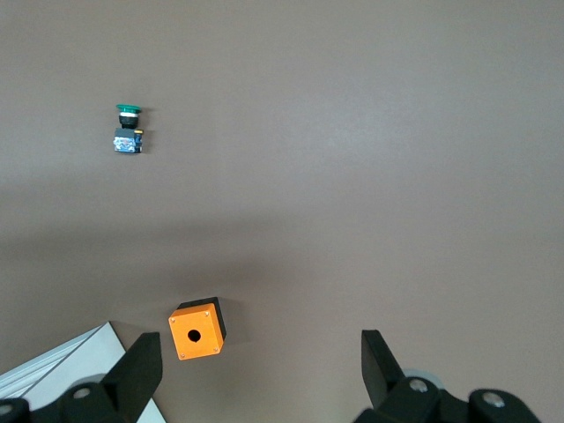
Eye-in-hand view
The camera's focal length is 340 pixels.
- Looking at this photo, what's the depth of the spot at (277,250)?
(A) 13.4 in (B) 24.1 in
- (B)
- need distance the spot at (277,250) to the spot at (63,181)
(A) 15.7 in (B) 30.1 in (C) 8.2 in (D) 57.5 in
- (A)
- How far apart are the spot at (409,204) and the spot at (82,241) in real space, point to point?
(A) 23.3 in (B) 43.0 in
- (A)
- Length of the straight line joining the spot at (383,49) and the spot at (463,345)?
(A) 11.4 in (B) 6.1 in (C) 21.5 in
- (C)
